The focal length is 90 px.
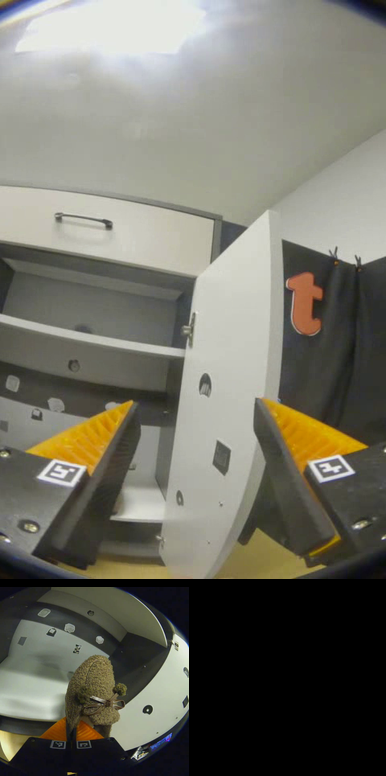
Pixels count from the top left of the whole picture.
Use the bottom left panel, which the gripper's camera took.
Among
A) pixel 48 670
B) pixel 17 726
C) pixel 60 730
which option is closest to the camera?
pixel 60 730

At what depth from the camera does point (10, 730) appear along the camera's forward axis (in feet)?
0.454

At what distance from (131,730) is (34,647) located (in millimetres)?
528

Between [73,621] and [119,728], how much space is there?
51.2cm

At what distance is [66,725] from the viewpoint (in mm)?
97

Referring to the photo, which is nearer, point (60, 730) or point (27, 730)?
point (60, 730)

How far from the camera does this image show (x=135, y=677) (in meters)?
0.346

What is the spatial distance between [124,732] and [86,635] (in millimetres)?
465

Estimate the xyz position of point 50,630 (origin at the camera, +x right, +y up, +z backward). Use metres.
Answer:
(-0.149, 0.227, -0.230)

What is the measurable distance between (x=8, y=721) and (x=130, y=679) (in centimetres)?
55.3

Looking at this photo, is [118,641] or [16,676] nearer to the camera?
[16,676]

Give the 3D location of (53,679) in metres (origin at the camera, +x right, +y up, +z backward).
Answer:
(-0.174, 0.009, -0.326)

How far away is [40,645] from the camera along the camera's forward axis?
25.8 centimetres

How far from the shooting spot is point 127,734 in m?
0.242

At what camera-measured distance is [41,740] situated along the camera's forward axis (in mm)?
50

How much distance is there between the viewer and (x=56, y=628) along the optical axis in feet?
0.780

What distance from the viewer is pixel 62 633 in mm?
262
